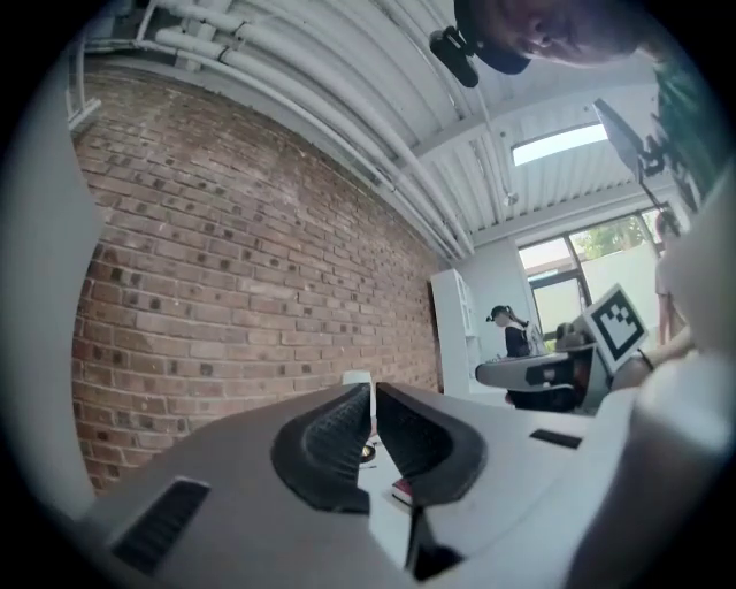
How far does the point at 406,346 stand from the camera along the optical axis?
1221 mm

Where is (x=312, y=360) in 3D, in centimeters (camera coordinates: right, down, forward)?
(-24.2, 27.7, 68.1)

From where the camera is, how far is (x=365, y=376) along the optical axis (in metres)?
0.67

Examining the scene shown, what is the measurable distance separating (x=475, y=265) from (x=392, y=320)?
7.030ft

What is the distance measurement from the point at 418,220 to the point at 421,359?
4.770 ft

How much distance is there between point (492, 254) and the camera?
2.35m

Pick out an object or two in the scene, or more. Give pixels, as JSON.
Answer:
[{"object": "person", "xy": [514, 333]}]

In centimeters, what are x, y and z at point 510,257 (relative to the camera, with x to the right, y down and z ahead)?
(212.6, -57.5, 217.2)

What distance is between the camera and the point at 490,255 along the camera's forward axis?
2373 mm

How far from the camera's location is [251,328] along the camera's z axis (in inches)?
21.10

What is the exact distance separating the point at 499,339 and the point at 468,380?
3.941ft

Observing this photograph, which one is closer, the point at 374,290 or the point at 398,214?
the point at 374,290

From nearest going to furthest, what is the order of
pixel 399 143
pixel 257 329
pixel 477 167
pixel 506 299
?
pixel 257 329 < pixel 399 143 < pixel 477 167 < pixel 506 299

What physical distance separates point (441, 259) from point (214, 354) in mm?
2726

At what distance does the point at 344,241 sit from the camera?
99.7cm

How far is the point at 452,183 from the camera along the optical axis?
1708 millimetres

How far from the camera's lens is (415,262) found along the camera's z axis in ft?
5.59

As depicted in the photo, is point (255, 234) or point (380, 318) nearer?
point (255, 234)
